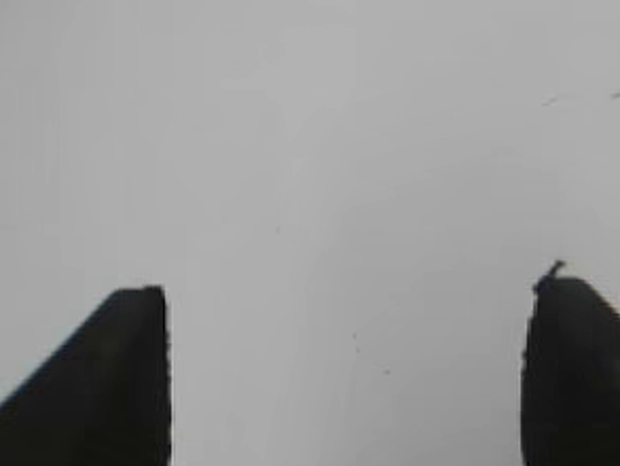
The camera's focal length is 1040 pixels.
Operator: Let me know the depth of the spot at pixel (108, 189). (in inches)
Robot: 14.4 in
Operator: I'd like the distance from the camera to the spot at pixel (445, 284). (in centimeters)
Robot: 33.9 cm
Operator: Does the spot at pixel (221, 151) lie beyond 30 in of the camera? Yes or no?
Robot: no
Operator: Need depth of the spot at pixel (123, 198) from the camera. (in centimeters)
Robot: 36.3 cm
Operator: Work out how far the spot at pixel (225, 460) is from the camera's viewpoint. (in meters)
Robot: 0.318 m
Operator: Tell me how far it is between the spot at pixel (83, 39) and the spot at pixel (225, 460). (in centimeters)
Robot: 17.3 cm
